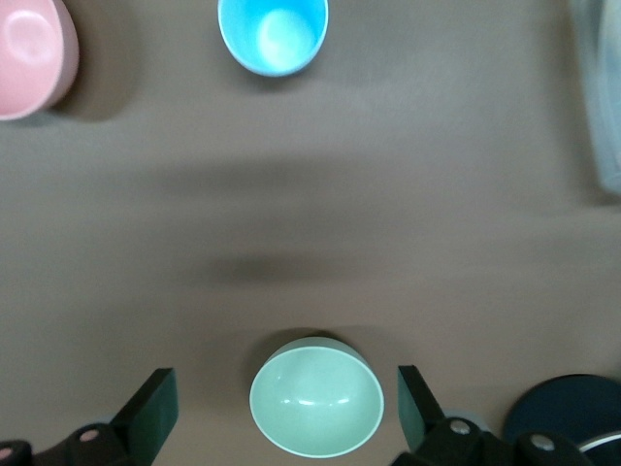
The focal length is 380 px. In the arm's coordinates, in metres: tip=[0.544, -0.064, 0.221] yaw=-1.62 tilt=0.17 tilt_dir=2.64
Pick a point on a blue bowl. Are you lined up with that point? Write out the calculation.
Blue bowl: pixel (275, 36)
Spot straight below the gripper: (316, 234)
Error right in the picture: about -0.035 m
Error up in the picture: about 0.183 m
Picture right, in the arm's axes = (cos(yaw), sin(yaw)) = (cos(-1.62), sin(-1.62)) = (-0.049, -0.999)
Picture up, in the arm's axes = (-sin(yaw), cos(yaw)) = (0.999, -0.049)
Move = error right * picture right + error up * picture up = -0.035 * (-0.049, -0.999) + 0.183 * (0.999, -0.049) = (0.185, 0.026) m
Target = tip + move = (0.544, -0.064) + (0.185, 0.026) = (0.729, -0.038) m
Length of the move = sqrt(0.185^2 + 0.026^2) = 0.187 m
Lined up (within 0.02 m)? 0.187 >= 0.02, so no
